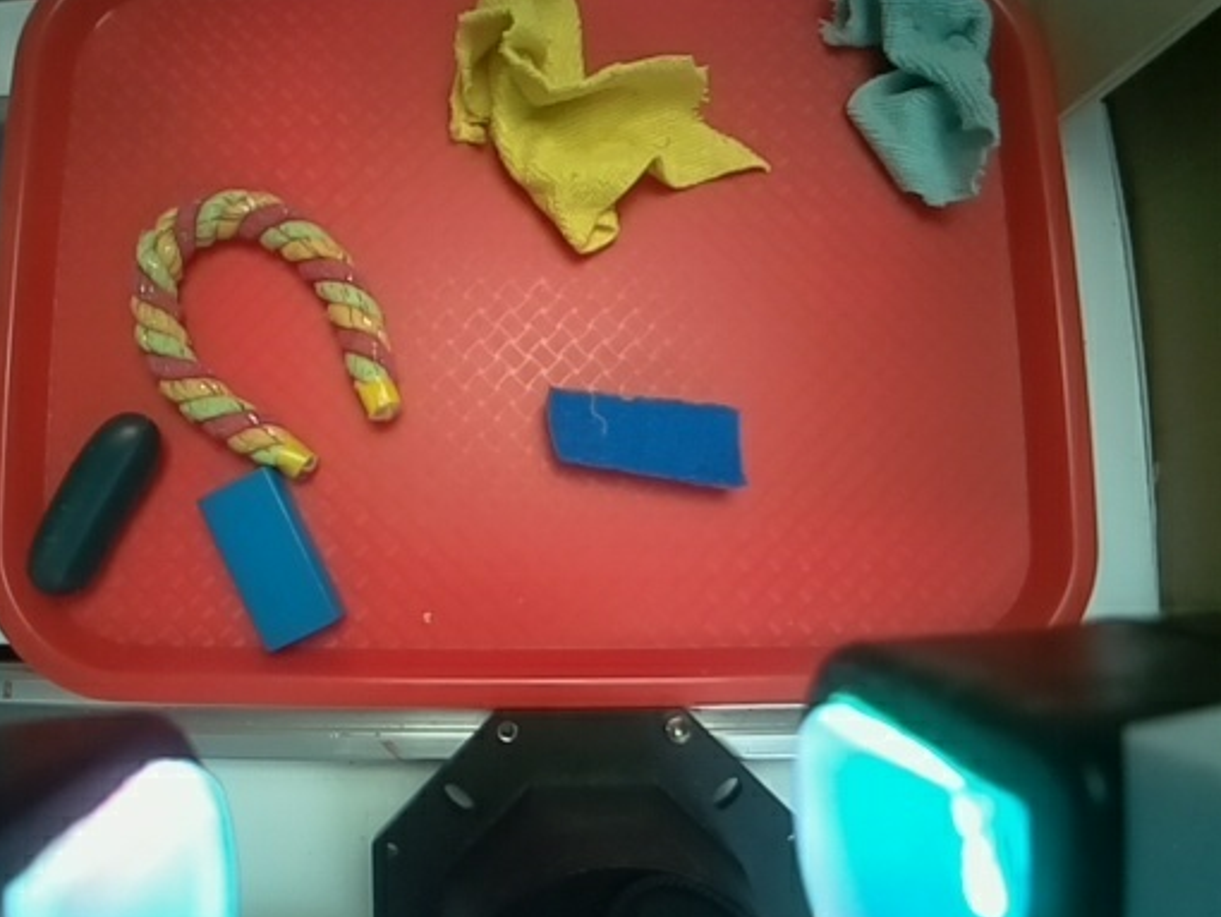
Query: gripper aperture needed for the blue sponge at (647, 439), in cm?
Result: Approx. 2.8 cm.
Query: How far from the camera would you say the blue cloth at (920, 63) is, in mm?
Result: Approx. 286 mm.
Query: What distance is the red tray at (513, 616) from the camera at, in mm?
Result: Approx. 288 mm.
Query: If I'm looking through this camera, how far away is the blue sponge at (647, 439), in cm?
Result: Approx. 28.0 cm.
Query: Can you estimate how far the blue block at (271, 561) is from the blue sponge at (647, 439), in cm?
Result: Approx. 13.9 cm.
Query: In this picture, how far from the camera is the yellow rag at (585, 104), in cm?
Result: Approx. 28.6 cm.
